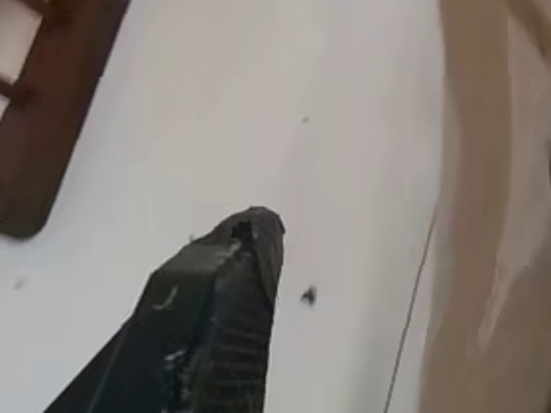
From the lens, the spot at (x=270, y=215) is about 0.10 metres away.
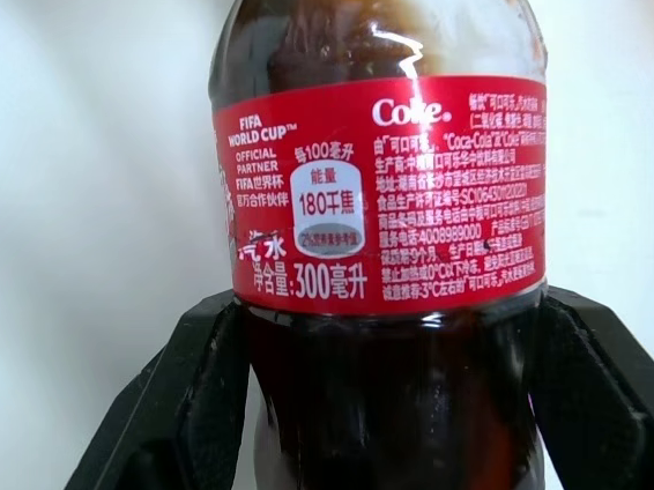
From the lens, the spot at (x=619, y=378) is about 0.06 metres away.
